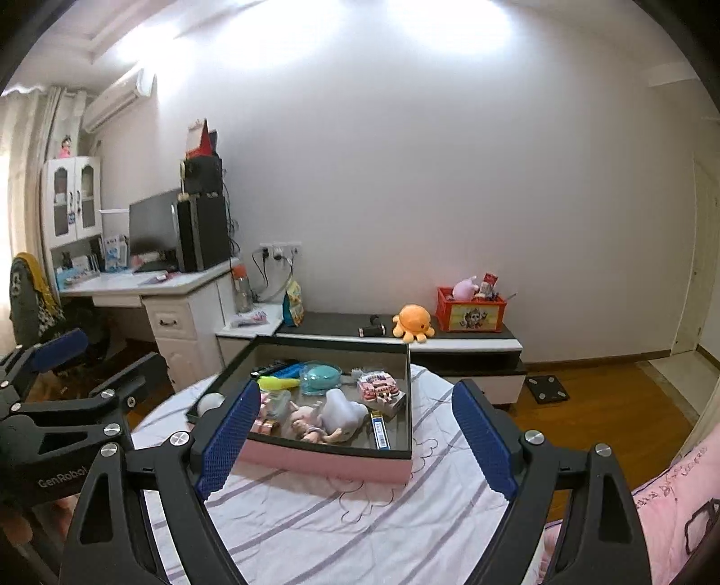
Question: What distance separates the spot at pixel column 526, row 339 from the camera?
(a) 0.5 m
(b) 1.5 m
(c) 0.9 m
(d) 0.3 m
Answer: (b) 1.5 m

Question: Need the closer of the spot at pixel column 158, row 225 and the spot at pixel column 326, row 493 to the camera.
(a) the spot at pixel column 326, row 493
(b) the spot at pixel column 158, row 225
Answer: (a) the spot at pixel column 326, row 493

Question: Please compare the spot at pixel column 533, row 279 and the spot at pixel column 398, row 471 and say which is nearer to the camera.
(a) the spot at pixel column 398, row 471
(b) the spot at pixel column 533, row 279
Answer: (a) the spot at pixel column 398, row 471

Question: What's the spatial distance between the spot at pixel column 195, row 95 and the spot at pixel column 526, row 339?
(a) 1.6 m
(b) 2.6 m
Answer: (b) 2.6 m

Question: From this vantage point, how far off is the spot at pixel column 195, row 95?
(a) 2.4 m
(b) 1.1 m
(c) 1.7 m
(d) 0.8 m
Answer: (b) 1.1 m

Question: Please tell me the depth of the spot at pixel column 290, row 331 as seen from the camera.
(a) 1.3 m
(b) 0.7 m
Answer: (a) 1.3 m

Question: Please estimate how far the spot at pixel column 158, row 225 lies from the spot at pixel column 533, row 279.
(a) 2.2 m
(b) 1.1 m
(c) 0.6 m
(d) 0.3 m
Answer: (a) 2.2 m

Question: how far between the spot at pixel column 290, row 331 and the spot at pixel column 398, row 471
(a) 0.4 m
(b) 0.7 m
(c) 1.1 m
(d) 1.9 m
Answer: (c) 1.1 m

